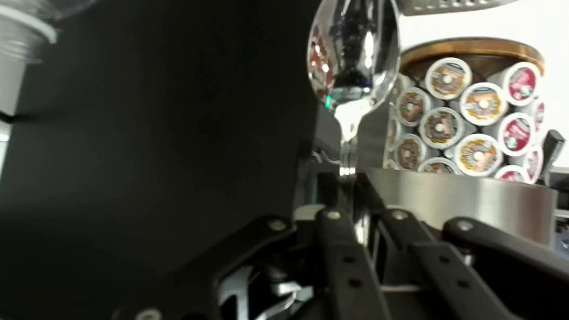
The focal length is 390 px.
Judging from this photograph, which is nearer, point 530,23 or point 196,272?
point 196,272

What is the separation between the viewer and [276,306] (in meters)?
0.12

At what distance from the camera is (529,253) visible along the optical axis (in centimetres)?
10.8

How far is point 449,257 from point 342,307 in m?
0.04

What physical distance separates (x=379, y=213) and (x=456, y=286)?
4.5 centimetres

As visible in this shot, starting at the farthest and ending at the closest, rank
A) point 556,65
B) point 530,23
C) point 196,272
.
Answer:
point 556,65 → point 530,23 → point 196,272

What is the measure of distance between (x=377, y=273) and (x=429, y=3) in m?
0.29

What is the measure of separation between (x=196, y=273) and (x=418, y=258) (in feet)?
0.18

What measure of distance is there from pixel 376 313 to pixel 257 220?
0.05 metres

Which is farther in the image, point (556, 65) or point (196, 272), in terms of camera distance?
point (556, 65)

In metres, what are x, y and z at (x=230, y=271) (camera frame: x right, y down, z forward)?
(-0.014, 0.028, 0.098)

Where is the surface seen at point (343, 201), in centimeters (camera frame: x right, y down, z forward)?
(2.2, 1.5, 14.8)

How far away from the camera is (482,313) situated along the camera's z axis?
7.8cm

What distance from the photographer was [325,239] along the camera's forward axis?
108mm

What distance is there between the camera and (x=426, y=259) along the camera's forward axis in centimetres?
9.8

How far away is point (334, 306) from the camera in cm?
7.9

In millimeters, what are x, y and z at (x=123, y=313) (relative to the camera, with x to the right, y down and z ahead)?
(-34, 33, 83)

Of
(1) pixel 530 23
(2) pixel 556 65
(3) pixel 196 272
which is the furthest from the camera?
(2) pixel 556 65

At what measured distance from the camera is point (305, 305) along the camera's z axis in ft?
0.30

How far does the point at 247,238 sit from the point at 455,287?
0.178ft

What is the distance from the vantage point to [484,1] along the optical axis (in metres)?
0.33

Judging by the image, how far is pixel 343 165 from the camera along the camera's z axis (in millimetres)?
171
